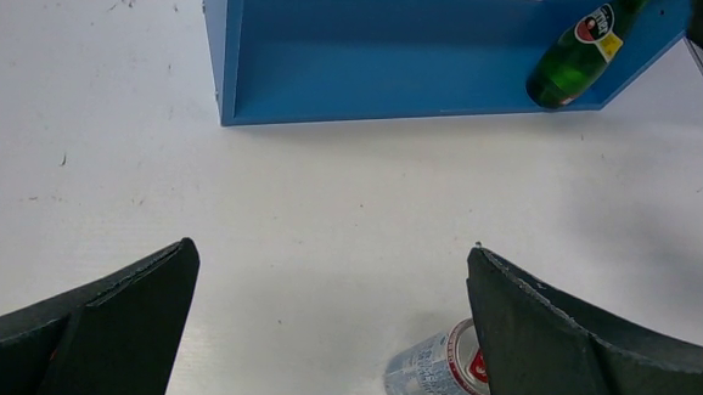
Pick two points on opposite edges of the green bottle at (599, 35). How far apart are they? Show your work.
Real span ≈ 5.2 cm
Edges: (583, 19), (617, 52)
Span in the image = √((617 − 583)² + (52 − 19)²) = 47 px
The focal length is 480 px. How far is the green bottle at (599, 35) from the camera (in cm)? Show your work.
Depth = focal length × real span ÷ span in the image = 480 × 5.2 ÷ 47 = 53.1 cm
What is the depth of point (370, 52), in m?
0.573
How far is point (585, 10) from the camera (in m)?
0.648
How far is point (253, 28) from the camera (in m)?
0.543
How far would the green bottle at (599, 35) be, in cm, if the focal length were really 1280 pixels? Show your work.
Depth = focal length × real span ÷ span in the image = 1280 × 5.2 ÷ 47 = 141.6 cm
